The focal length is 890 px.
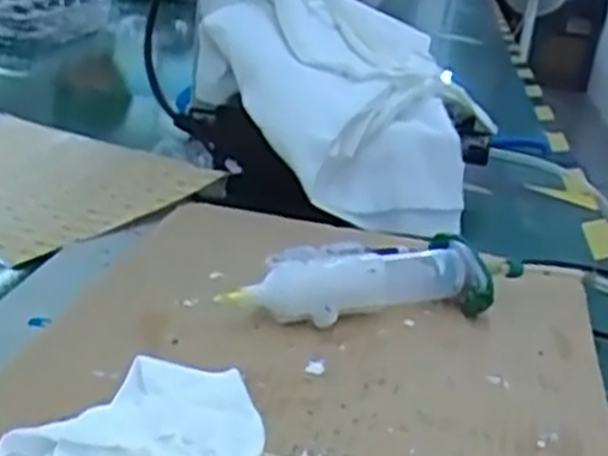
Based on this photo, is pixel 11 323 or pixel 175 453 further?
pixel 11 323

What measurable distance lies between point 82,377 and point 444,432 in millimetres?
150

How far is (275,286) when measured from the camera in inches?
16.47

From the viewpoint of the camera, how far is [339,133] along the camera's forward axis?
1.852 ft

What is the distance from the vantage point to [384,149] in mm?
590

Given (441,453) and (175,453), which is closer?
(175,453)

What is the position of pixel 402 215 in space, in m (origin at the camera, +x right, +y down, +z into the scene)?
(0.065, -0.008, 0.586)

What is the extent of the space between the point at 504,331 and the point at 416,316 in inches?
1.76

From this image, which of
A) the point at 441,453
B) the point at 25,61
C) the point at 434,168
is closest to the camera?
the point at 441,453

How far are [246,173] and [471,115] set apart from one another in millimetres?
195

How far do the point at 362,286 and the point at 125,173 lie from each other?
25.4 centimetres

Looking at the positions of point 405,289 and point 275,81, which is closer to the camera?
point 405,289

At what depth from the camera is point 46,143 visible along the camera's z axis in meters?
0.707

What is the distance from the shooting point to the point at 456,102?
2.221 ft

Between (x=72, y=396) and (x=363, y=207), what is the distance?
0.274 meters

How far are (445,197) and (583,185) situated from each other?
0.657ft

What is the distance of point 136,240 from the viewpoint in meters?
0.525

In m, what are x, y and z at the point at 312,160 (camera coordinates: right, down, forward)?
(0.005, -0.043, 0.562)

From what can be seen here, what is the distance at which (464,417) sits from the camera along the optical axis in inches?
14.47

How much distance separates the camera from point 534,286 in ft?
1.586

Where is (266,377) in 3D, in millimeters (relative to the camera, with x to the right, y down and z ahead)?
(-16, 64, 381)

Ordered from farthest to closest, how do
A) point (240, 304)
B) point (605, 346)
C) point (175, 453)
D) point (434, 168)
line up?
point (434, 168) → point (605, 346) → point (240, 304) → point (175, 453)

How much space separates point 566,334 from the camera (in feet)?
1.483
